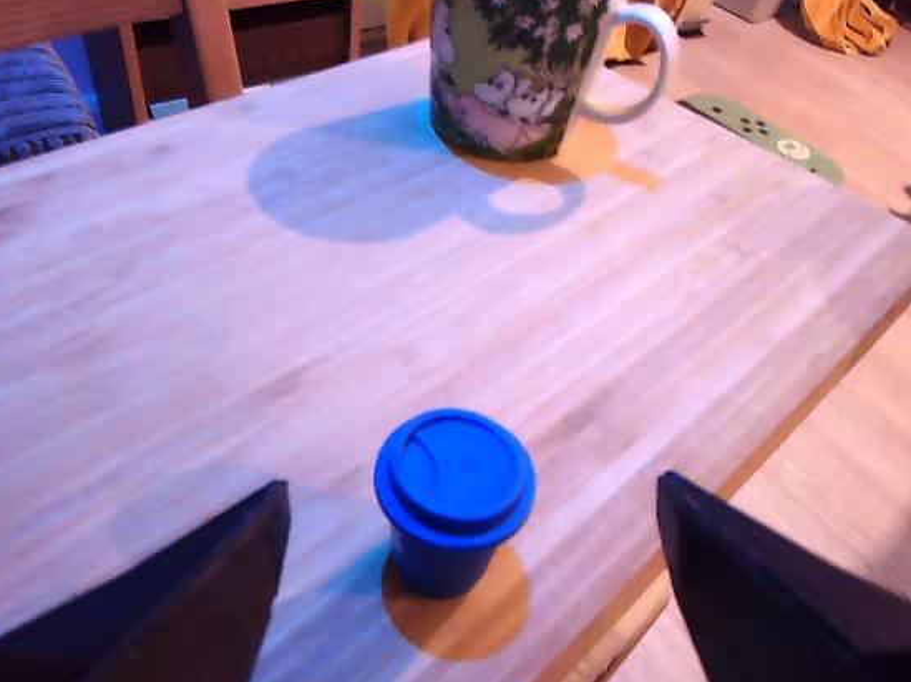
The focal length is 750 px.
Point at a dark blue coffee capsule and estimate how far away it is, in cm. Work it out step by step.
Pixel: (452, 501)
Edge pixels: (382, 446), (501, 544)
Apparent size = √((501 − 382)² + (544 − 446)²) = 154 px
Physical size ≈ 3.5 cm
Depth = focal length × physical size / apparent size = 750 × 3.5 / 154 = 17.0 cm
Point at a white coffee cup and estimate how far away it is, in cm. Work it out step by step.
Pixel: (526, 37)
Edge pixels: (430, 45), (677, 45)
Apparent size = 677 − 430 = 247 px
Physical size ≈ 10.2 cm
Depth = focal length × physical size / apparent size = 750 × 10.2 / 247 = 31.0 cm
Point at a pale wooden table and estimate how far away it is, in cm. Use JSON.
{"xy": [155, 311], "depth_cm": 25.1}
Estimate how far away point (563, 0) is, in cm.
28.3
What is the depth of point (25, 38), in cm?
43.0
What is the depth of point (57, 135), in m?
0.538
